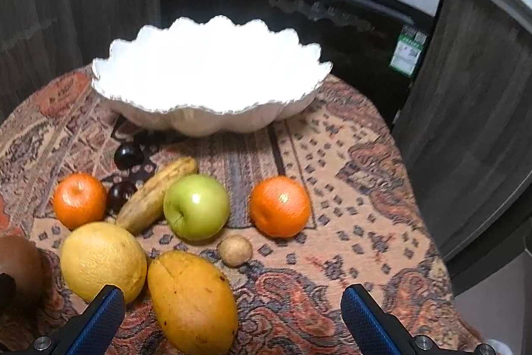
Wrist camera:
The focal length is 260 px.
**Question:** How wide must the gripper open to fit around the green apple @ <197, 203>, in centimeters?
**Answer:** 4.8 centimeters

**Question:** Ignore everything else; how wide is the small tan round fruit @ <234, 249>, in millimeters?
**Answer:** 23 millimeters

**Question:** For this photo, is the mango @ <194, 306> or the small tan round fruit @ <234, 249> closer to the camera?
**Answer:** the mango

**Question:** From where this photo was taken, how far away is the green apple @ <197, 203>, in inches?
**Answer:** 7.0 inches

